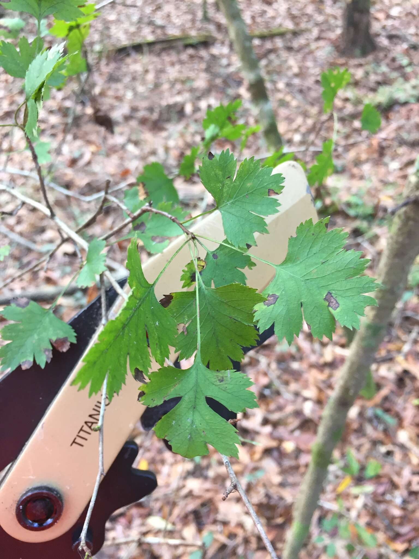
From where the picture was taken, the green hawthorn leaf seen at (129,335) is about 125 mm away.
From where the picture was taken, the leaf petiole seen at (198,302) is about 126 mm away.
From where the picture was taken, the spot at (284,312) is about 131 mm away.
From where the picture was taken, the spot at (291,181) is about 179 mm away.
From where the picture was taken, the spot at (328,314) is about 128 mm away.
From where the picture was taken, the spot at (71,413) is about 170 mm away.
